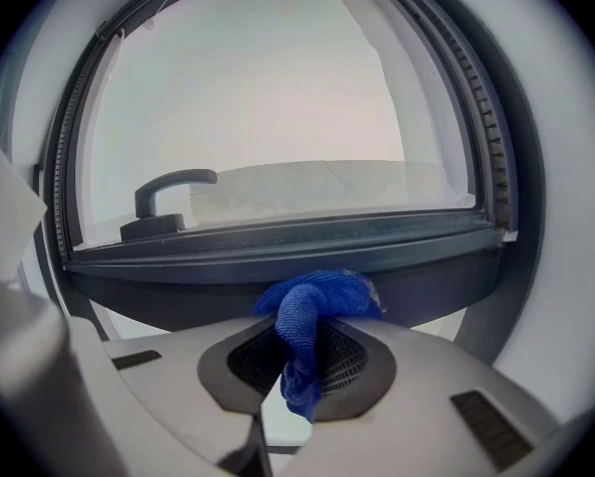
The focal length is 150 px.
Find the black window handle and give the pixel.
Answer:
(146, 199)

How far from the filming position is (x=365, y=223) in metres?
0.10

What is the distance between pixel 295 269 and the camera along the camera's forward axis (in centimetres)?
9.8

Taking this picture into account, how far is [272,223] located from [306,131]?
0.379ft

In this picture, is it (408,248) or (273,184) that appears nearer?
(408,248)

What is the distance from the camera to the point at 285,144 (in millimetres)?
150

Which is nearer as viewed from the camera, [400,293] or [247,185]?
[400,293]

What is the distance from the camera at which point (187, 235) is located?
11.5 cm

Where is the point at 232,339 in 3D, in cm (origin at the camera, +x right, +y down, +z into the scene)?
(-3.2, 4.9, 6.3)

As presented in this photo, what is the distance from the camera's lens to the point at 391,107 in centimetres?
13.2

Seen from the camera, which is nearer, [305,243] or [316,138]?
[305,243]

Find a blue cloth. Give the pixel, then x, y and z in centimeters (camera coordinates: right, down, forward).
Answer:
(314, 311), at (1.1, 4.7, 9.2)

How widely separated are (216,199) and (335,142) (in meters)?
0.15

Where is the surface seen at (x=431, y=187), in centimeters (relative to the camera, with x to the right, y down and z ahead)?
(16.5, -6.2, 14.5)

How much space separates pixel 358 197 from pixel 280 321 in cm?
14.2

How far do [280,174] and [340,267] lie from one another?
116mm

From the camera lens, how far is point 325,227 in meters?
0.11

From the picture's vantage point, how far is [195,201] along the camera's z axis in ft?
0.55

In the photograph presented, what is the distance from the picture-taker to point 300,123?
14.4cm
